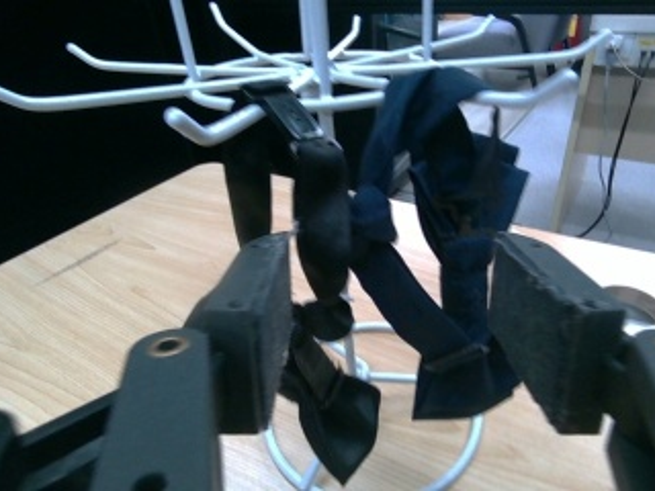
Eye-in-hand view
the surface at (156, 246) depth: 475 millimeters
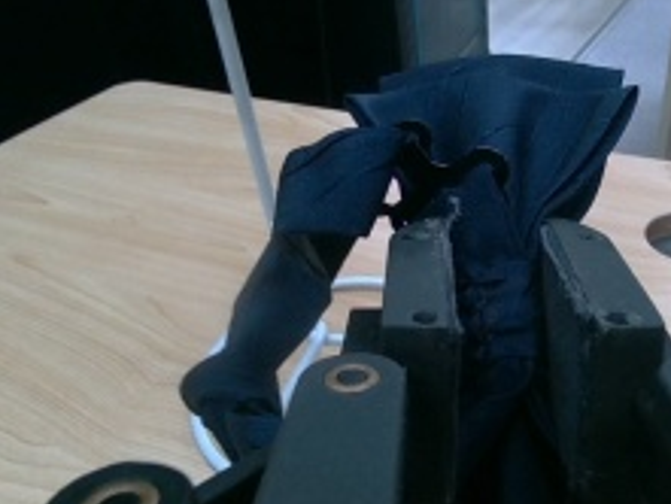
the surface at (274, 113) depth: 577 millimeters
